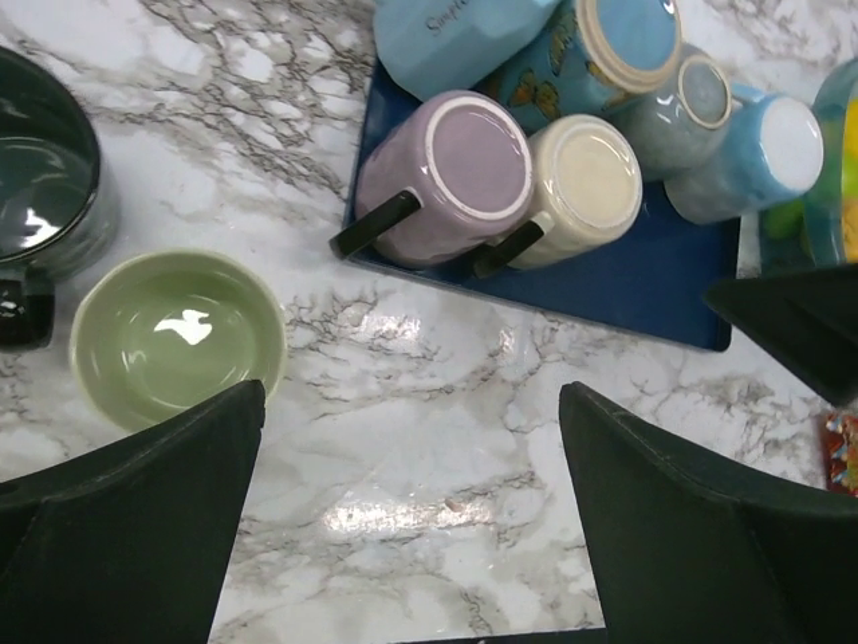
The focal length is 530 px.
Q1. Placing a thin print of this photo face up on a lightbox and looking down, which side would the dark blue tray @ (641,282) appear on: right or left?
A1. Right

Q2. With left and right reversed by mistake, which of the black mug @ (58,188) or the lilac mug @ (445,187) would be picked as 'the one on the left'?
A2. The lilac mug

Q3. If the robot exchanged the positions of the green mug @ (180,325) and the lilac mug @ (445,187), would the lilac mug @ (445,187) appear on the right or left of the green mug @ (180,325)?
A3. Left

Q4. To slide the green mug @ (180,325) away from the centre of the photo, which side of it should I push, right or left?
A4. Right

